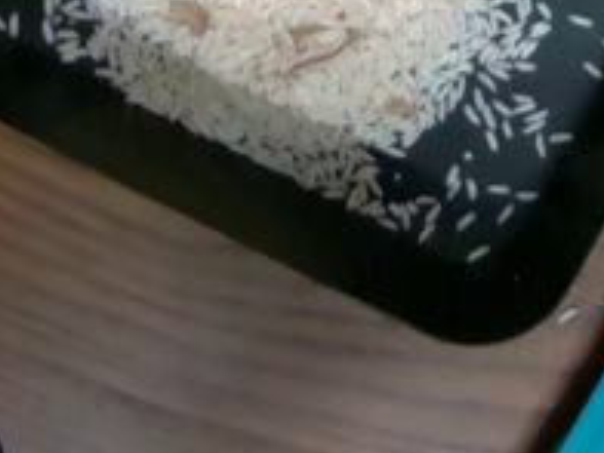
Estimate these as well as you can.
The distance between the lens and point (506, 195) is 28cm.
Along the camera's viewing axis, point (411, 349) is 29cm out.
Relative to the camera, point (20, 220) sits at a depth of 30cm.
